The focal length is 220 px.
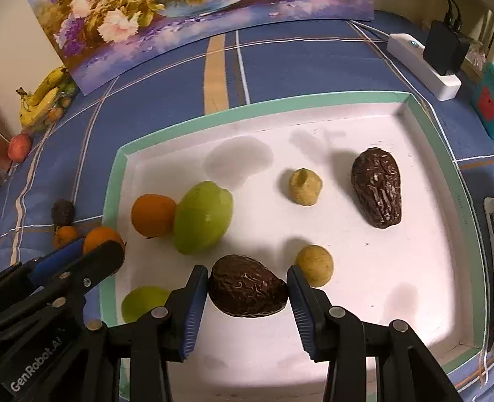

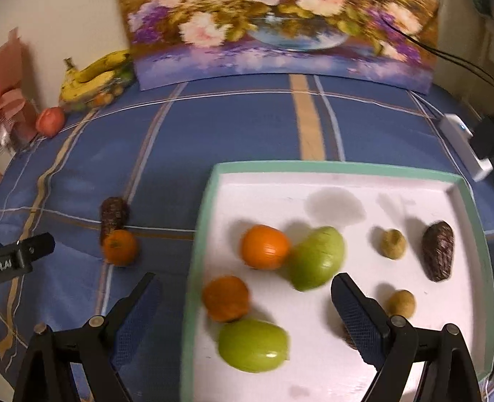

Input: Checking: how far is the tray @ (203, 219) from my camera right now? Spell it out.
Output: Eighteen centimetres
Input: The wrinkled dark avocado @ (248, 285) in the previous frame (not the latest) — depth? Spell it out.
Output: Ten centimetres
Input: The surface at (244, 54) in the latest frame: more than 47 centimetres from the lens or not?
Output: No
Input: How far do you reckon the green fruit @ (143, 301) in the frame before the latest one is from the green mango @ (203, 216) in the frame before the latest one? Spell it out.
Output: Seven centimetres
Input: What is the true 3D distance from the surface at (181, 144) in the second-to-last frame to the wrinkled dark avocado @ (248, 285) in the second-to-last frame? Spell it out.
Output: Fifteen centimetres
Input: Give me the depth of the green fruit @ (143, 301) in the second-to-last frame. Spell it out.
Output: Twelve centimetres
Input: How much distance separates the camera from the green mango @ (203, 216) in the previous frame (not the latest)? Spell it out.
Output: Fourteen centimetres
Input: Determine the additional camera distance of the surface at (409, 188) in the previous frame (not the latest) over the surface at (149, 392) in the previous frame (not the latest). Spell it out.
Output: Eleven centimetres
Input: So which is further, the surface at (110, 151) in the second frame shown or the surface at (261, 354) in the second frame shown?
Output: The surface at (110, 151) in the second frame shown
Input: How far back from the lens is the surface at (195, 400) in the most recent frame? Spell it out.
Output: Twelve centimetres
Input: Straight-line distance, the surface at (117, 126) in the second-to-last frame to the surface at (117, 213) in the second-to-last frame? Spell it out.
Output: Fourteen centimetres
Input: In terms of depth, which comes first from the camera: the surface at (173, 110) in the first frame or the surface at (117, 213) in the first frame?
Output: The surface at (117, 213) in the first frame
